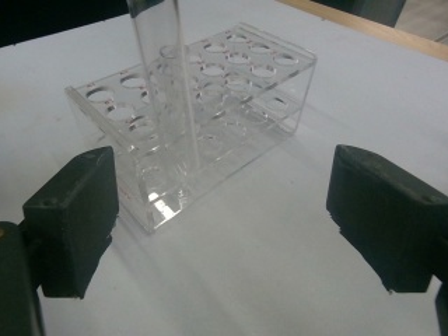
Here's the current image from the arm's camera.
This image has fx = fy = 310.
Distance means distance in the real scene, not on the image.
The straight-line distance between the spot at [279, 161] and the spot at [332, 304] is 4 in.
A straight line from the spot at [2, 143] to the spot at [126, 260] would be 7 in long.
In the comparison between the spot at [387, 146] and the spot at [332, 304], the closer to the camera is the spot at [332, 304].
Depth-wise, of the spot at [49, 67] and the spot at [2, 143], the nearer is the spot at [2, 143].
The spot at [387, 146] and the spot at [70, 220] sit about 10 in from each other.
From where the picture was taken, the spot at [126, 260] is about 7 in away.
